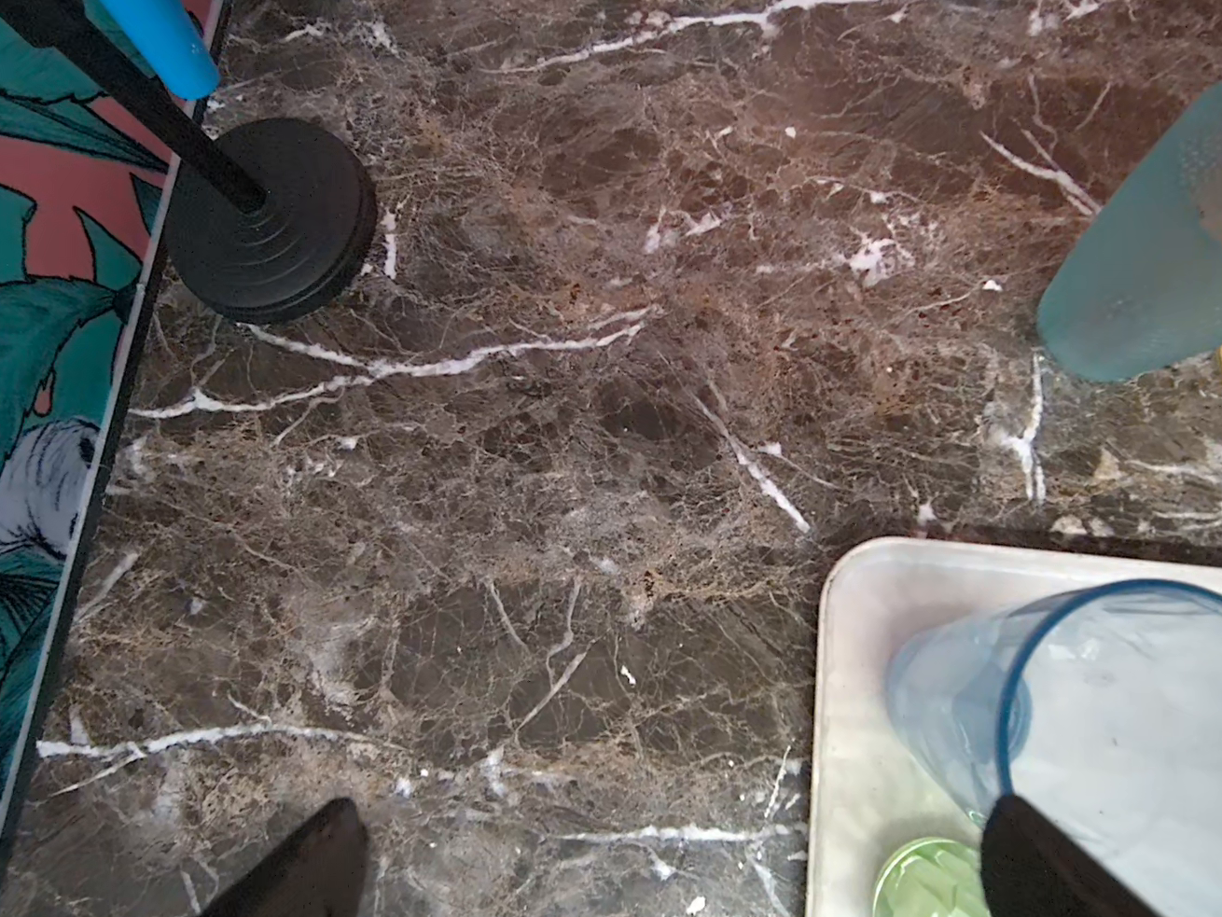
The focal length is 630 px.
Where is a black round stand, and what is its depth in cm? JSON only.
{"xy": [266, 263], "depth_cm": 33.4}
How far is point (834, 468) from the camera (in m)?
0.313
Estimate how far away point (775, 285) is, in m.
0.335
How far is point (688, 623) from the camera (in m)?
0.301
